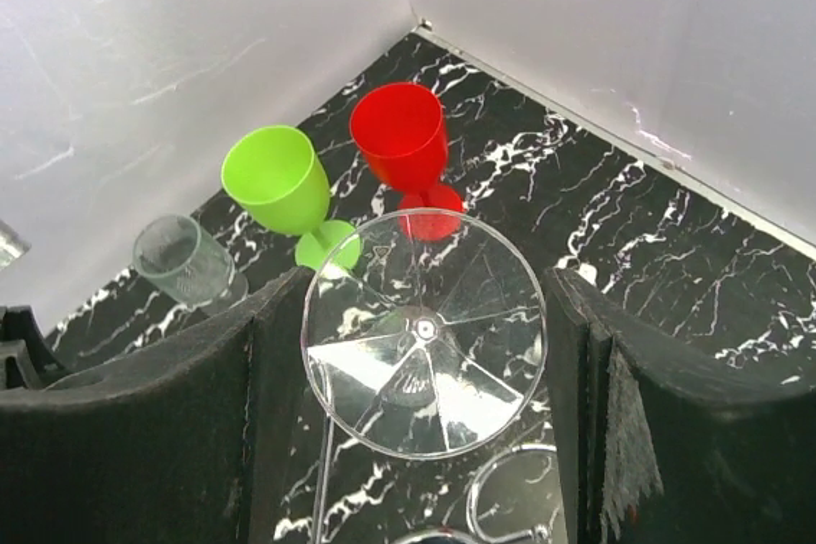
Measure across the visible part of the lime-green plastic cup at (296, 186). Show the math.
True size ~ 7.5 cm
Edges: (260, 223), (320, 163)
Apparent size = sqrt((320 - 260)**2 + (223 - 163)**2) = 85 px
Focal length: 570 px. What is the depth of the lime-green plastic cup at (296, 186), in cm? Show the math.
Depth = focal length * true size / apparent size = 570 * 7.5 / 85 = 50.3 cm
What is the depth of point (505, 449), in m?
0.500
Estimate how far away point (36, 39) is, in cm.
49.3
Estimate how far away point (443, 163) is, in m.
0.533
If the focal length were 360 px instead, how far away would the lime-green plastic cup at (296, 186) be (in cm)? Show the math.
Depth = focal length * true size / apparent size = 360 * 7.5 / 85 = 31.8 cm
